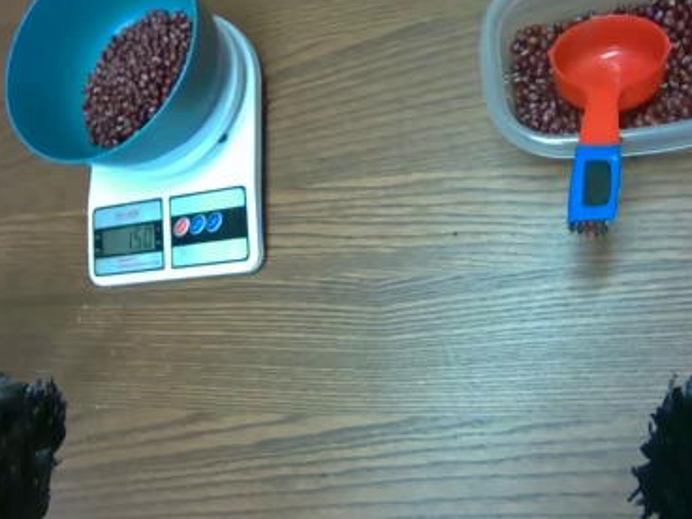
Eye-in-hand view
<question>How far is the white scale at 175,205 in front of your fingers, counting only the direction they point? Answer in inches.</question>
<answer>13.7 inches</answer>
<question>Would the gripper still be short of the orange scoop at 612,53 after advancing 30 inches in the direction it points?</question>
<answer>no</answer>
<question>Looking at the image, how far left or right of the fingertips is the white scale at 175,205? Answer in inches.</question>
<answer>5.7 inches to the left</answer>
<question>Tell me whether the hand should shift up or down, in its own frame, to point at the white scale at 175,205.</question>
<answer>down</answer>
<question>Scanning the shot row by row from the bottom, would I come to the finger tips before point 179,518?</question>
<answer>no</answer>
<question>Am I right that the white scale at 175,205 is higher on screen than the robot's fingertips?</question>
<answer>yes</answer>
